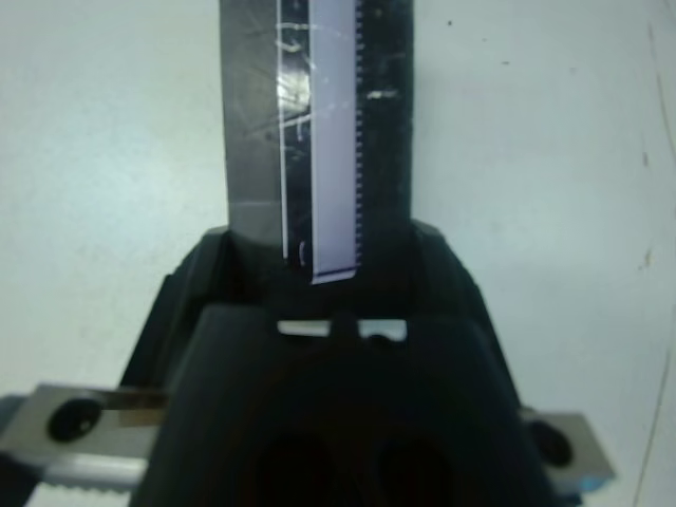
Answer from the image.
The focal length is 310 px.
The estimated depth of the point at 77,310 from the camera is 0.117 m.
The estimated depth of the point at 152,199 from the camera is 0.123 m.
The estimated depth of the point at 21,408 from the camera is 0.050 m.
